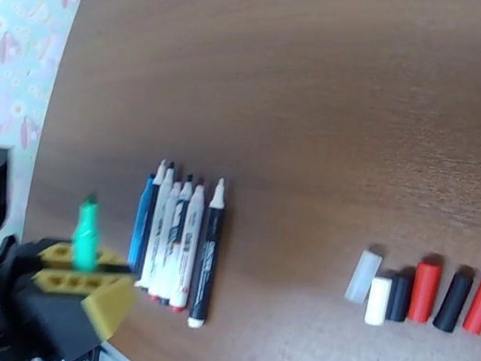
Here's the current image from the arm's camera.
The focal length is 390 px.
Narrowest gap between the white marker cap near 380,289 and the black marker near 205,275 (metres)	0.15 m
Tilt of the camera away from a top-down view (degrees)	40 deg
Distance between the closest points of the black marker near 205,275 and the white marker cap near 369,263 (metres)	0.13 m
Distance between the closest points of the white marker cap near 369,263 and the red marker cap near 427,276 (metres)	0.03 m
